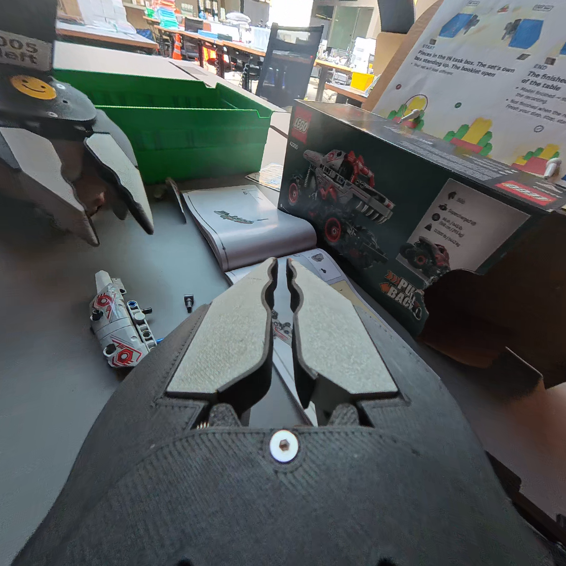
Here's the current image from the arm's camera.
In camera coordinates, the surface at 228,98 has a depth of 486 millimeters.
The image puts the surface at 132,98 at a depth of 431 millimeters.
The distance between the camera and the propped instruction sheet at 474,76 comes out to 276 millimeters.
